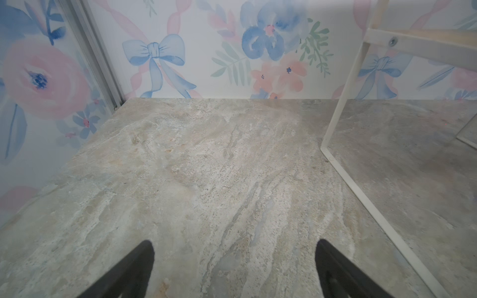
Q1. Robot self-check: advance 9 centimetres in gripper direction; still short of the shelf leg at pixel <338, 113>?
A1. yes

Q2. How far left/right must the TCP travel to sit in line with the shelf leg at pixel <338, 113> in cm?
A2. right: 15.8 centimetres

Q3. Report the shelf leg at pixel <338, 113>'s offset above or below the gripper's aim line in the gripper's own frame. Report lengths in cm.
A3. up: 2.2 centimetres

